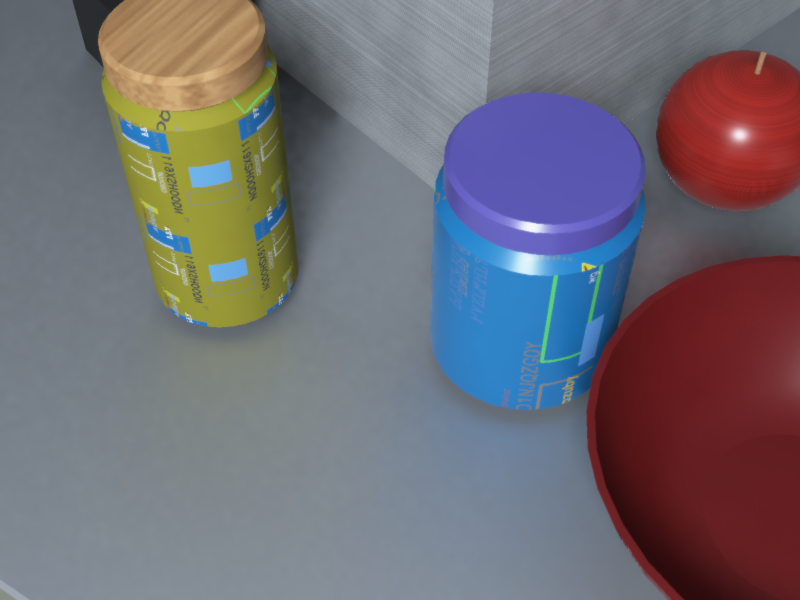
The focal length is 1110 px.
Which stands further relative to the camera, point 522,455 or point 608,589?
point 522,455

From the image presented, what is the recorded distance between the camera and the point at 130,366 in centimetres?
46.3

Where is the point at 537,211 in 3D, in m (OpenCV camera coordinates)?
(0.046, -0.029, 0.369)

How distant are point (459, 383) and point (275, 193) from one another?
105mm

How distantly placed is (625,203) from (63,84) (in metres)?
0.332

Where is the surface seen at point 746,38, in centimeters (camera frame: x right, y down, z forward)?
(18.5, -14.0, 59.4)

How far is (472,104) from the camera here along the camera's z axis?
1.528 feet

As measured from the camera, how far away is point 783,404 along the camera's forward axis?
44.2 centimetres

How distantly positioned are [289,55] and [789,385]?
0.294 metres

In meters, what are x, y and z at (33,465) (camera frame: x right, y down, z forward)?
(-0.143, 0.064, 0.433)

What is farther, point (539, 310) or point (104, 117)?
point (104, 117)

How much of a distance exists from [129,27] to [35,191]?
16.7 cm

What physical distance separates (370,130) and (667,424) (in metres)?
0.212

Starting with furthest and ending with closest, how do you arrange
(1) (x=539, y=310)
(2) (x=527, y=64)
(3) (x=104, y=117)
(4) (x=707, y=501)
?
(3) (x=104, y=117) > (2) (x=527, y=64) > (4) (x=707, y=501) > (1) (x=539, y=310)

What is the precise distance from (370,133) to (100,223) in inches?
5.38

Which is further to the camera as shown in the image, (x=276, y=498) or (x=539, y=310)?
(x=276, y=498)

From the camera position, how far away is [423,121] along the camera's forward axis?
503 millimetres

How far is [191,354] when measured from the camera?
46.7 cm

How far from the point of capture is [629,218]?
0.382m

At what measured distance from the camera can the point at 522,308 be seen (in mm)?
393

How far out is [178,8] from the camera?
1.291ft

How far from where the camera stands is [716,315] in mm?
434

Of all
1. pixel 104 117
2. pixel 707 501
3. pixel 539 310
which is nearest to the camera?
pixel 539 310
